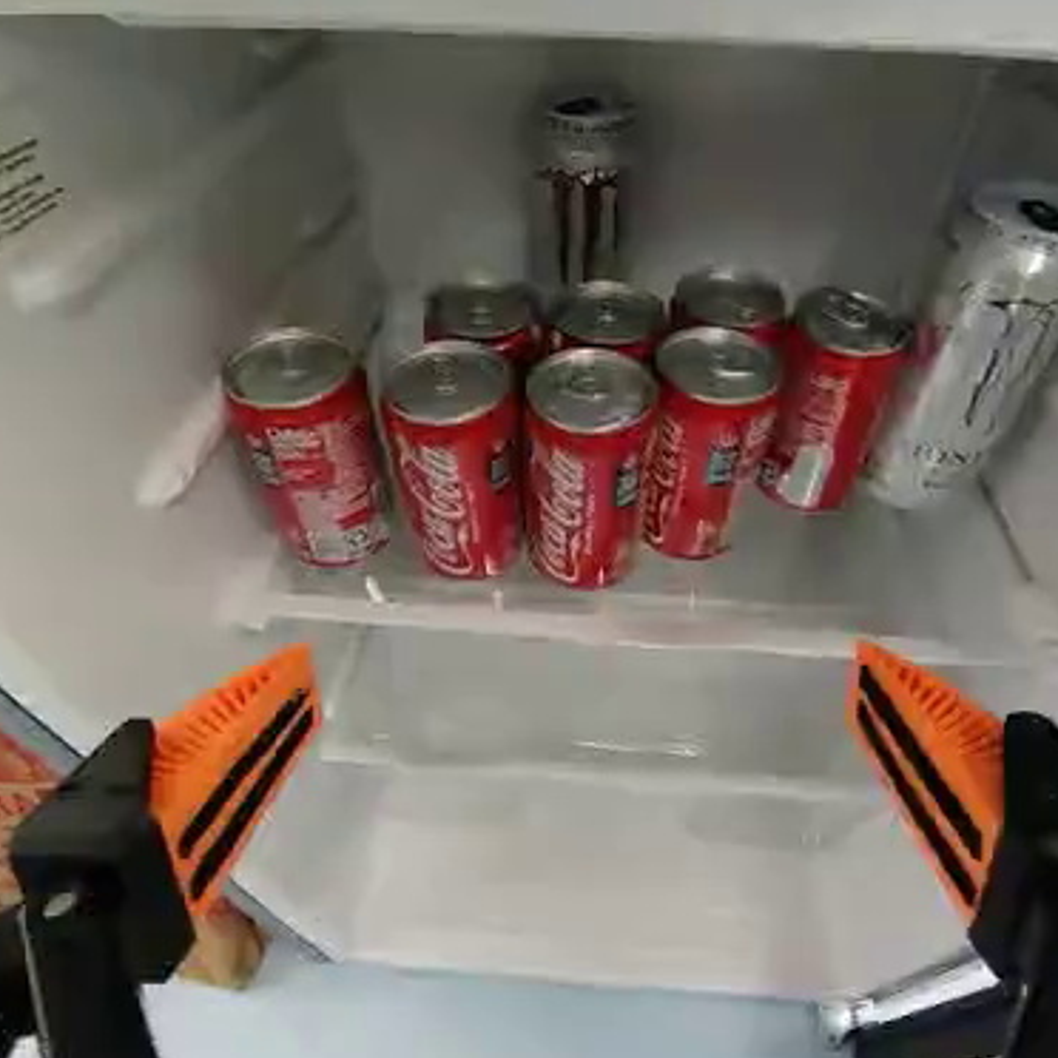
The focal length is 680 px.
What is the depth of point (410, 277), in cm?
47.3
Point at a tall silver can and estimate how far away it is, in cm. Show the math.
Location: (996, 345)
Edges: (935, 501), (1054, 185)
Size in the image = sqrt((1054 - 935)^2 + (501 - 185)^2) = 338 px
Real size ≈ 15.3 cm
Distance = focal length * real size / size in the image = 680 * 15.3 / 338 = 30.8 cm
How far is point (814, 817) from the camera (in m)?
0.580
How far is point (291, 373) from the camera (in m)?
0.277
